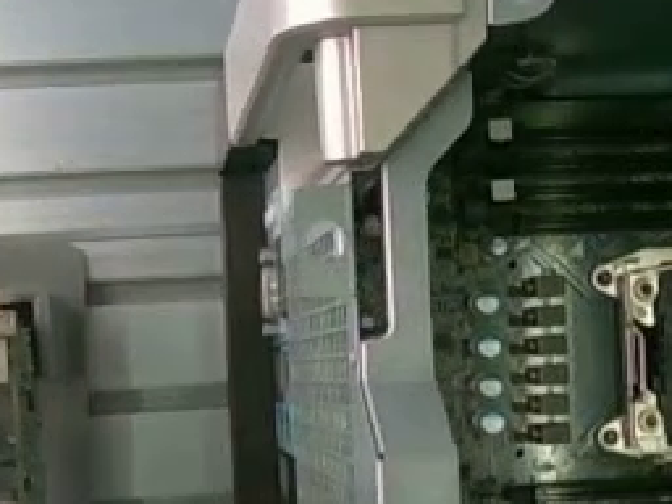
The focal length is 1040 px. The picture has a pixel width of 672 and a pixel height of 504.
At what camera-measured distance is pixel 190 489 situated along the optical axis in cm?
36.8

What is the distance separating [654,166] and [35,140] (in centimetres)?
22.0

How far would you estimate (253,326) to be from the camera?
0.361 meters

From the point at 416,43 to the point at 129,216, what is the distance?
0.584ft

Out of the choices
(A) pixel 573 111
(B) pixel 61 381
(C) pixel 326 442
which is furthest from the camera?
(A) pixel 573 111

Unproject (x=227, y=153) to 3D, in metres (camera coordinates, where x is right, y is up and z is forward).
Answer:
(-0.036, 0.031, 0.344)

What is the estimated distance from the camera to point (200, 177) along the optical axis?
38.3cm

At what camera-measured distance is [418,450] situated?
214 mm

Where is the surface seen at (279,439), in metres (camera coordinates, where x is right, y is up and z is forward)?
(-0.019, -0.065, 0.356)

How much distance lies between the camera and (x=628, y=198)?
0.389 m

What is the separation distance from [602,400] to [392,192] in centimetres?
17.9

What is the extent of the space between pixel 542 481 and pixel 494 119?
0.126 meters

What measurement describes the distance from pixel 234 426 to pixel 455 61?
17.3cm

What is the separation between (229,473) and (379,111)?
0.189 m

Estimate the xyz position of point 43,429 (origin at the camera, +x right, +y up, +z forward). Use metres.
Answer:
(-0.104, -0.063, 0.356)

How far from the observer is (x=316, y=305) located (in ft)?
0.918

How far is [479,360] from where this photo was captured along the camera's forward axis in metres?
0.373

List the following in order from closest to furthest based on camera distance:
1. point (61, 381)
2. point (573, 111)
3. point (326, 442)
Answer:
1. point (326, 442)
2. point (61, 381)
3. point (573, 111)

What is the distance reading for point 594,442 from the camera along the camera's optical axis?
0.377 m

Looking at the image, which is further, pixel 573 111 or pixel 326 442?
pixel 573 111

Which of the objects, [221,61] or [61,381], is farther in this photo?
[221,61]

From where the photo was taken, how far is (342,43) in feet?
0.746
